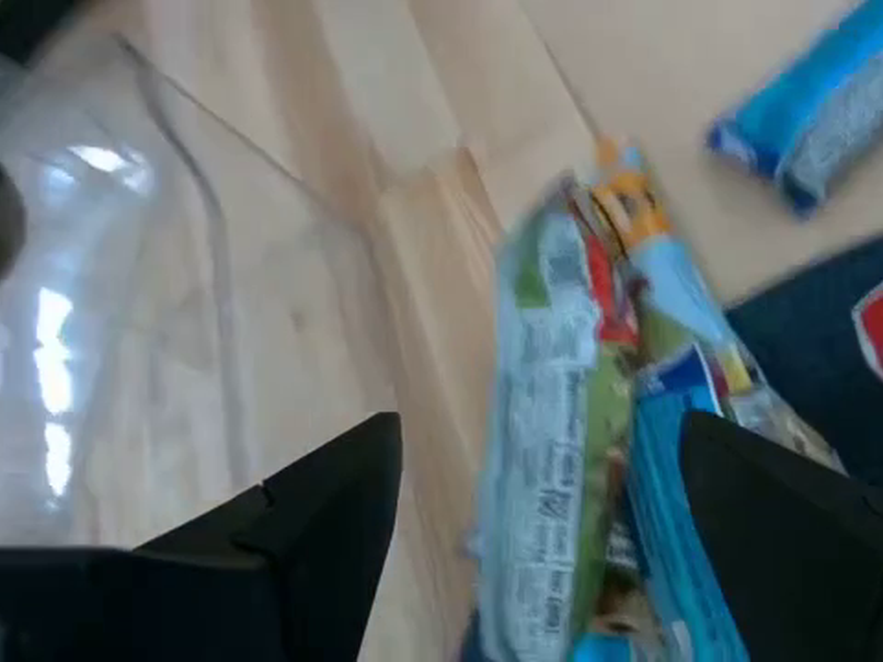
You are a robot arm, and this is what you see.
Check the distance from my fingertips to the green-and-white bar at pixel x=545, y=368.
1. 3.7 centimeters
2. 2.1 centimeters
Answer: 1
